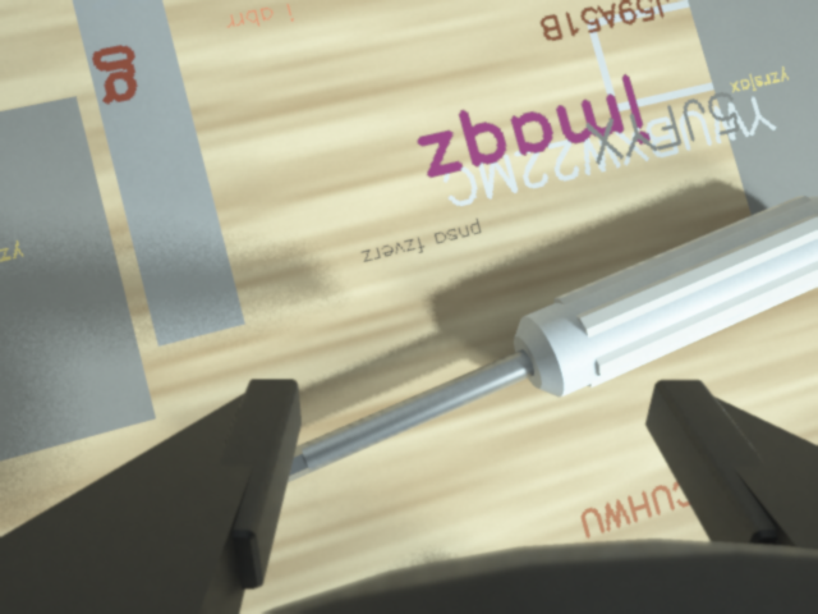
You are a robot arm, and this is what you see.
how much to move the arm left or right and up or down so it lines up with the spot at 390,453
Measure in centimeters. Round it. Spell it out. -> one centimetre left, three centimetres down
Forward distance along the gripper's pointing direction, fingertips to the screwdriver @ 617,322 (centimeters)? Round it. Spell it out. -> three centimetres
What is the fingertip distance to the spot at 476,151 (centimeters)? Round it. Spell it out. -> seven centimetres
